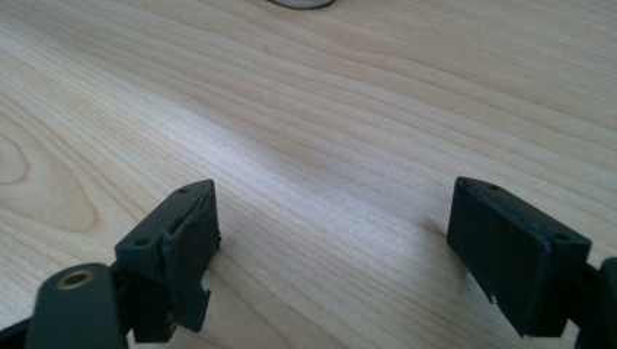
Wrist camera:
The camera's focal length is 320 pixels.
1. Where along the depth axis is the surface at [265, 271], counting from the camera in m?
0.100
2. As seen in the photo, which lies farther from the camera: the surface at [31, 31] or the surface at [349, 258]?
surface at [31, 31]
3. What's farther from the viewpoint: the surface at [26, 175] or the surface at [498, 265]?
surface at [26, 175]
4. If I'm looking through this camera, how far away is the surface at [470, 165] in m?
0.119
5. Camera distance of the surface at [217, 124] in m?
0.128
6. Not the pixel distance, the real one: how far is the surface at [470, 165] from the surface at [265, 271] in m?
0.085
